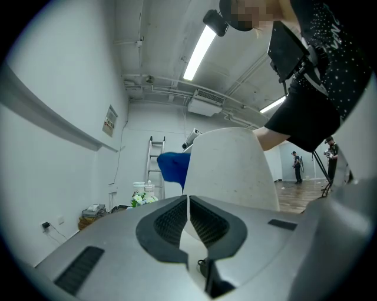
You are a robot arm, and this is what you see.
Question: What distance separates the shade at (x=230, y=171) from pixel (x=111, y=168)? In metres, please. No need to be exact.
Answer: About 2.4 m apart.

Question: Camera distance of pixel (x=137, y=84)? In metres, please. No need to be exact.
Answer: Depth: 1.8 m.

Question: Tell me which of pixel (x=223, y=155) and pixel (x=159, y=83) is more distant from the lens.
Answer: My answer is pixel (x=159, y=83).

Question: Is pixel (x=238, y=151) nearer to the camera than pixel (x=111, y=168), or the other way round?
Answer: Looks like pixel (x=238, y=151).

